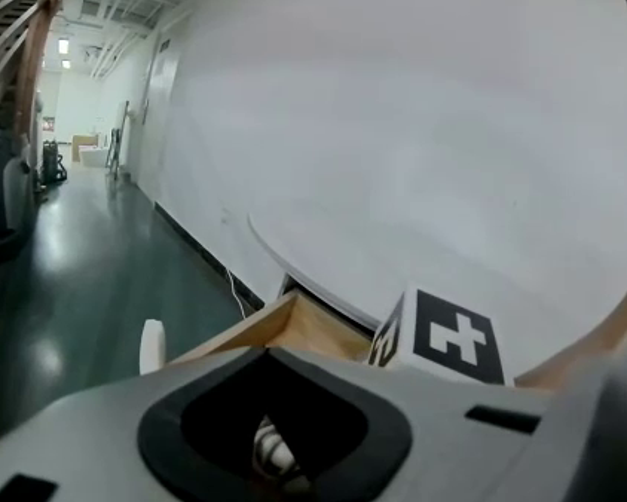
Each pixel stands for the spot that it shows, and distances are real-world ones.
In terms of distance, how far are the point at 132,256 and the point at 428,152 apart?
1.692m

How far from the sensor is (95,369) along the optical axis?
20.69 inches

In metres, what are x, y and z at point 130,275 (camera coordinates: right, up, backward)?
(-1.053, -0.158, -1.029)

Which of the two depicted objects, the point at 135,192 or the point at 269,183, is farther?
the point at 135,192

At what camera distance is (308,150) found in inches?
37.37

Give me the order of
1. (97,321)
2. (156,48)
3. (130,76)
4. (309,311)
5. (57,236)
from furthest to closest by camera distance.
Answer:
(130,76) > (156,48) > (57,236) > (97,321) > (309,311)

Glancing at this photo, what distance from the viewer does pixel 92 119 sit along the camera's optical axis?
3603 mm

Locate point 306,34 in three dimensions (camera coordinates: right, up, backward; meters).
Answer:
(0.021, 1.055, -0.840)

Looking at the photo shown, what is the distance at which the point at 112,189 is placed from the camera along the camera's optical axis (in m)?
2.074

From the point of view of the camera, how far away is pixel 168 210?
1796 millimetres

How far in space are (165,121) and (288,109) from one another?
164.6 cm

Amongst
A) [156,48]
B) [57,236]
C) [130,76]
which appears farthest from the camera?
[130,76]

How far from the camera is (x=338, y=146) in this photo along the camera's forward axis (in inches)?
34.48

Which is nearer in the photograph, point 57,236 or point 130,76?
point 57,236

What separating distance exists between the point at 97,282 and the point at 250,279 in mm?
882

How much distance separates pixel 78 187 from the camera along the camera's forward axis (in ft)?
5.820

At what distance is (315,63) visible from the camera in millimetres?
854

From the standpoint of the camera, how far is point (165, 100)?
1685 mm

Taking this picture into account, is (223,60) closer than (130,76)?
Yes

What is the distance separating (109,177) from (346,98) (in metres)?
3.672

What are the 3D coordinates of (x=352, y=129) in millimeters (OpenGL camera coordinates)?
(169, 474, -831)

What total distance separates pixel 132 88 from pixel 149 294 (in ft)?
12.514

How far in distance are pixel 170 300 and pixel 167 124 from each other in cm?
179.5
